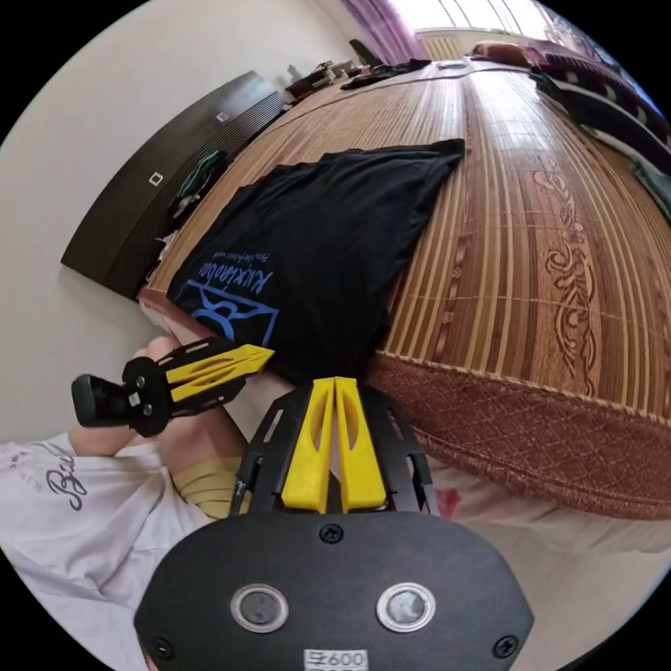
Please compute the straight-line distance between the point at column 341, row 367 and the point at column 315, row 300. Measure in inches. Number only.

4.3

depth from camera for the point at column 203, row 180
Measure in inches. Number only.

45.4

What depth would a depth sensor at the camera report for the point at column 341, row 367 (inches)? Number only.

10.7

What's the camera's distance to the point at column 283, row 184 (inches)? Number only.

21.5

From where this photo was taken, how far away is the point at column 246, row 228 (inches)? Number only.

21.1

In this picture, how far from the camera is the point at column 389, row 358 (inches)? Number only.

10.0

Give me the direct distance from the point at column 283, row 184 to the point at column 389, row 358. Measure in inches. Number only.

22.6

